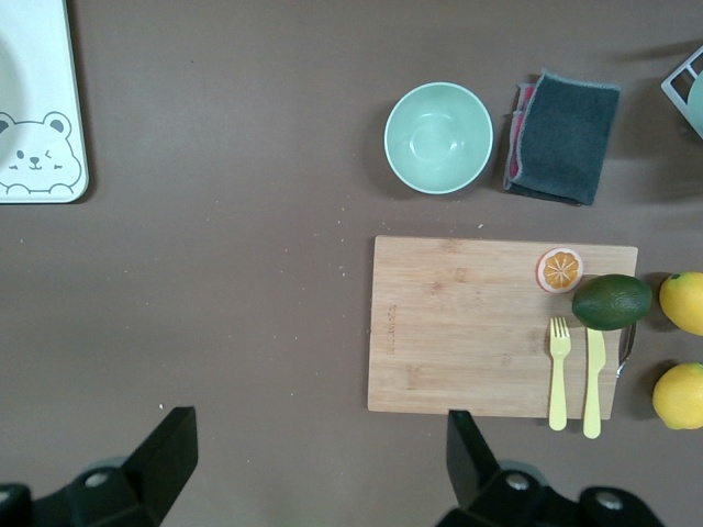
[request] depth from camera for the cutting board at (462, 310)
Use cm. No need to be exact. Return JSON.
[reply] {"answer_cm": 54}
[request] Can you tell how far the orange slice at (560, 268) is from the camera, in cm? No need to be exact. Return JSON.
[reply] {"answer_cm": 52}
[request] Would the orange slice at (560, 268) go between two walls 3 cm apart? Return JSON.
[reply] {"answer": false}
